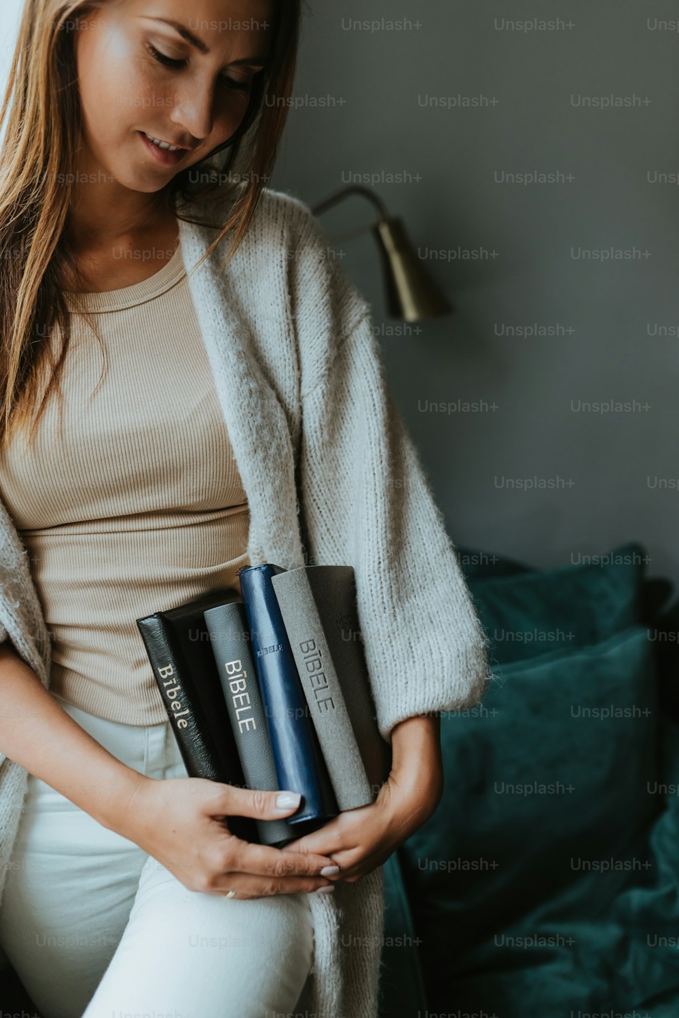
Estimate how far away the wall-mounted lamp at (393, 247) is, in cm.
156.8
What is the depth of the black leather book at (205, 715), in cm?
76.9
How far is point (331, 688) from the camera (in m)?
0.76
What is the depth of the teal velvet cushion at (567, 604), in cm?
157.6
